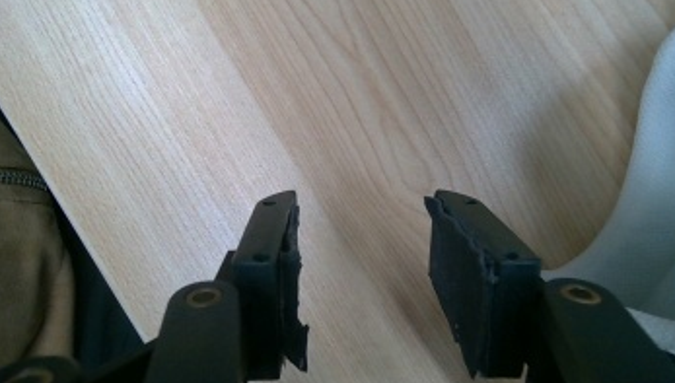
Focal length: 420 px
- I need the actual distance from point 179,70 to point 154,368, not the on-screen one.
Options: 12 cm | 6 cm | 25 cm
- 12 cm
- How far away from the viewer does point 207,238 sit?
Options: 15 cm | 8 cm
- 15 cm
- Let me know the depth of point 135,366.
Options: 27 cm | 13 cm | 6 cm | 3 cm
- 6 cm
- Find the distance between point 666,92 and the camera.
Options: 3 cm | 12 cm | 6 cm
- 12 cm
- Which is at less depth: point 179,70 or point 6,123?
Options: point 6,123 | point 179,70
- point 179,70
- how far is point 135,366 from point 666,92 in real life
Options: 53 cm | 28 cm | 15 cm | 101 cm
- 15 cm
